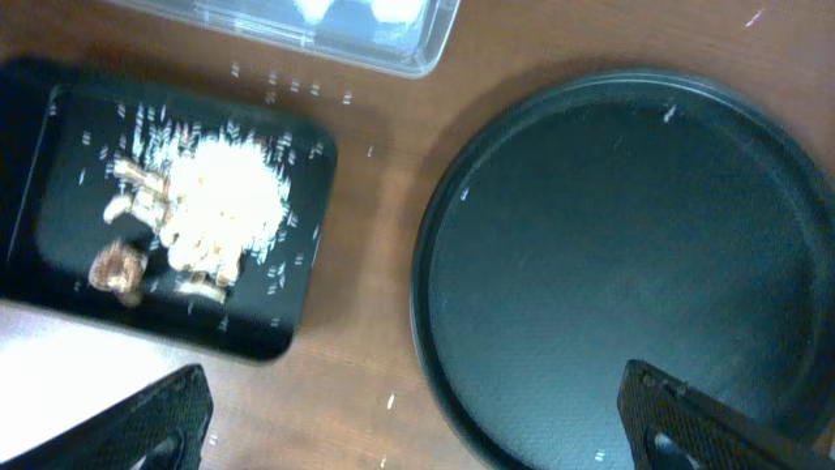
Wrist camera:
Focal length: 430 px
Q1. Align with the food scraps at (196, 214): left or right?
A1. left

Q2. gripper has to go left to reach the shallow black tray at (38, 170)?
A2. yes

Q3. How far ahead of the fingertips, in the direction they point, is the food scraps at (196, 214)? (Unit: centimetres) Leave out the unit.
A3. 25.4

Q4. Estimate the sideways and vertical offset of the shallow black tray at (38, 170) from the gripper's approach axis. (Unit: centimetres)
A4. left: 32.3; down: 3.4

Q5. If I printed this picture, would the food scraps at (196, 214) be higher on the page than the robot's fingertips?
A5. yes

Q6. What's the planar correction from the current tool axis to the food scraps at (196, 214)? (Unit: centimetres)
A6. left: 18.6; down: 6.7

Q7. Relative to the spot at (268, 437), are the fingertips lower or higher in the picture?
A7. higher

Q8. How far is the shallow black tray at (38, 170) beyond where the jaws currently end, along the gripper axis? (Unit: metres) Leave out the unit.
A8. 0.273

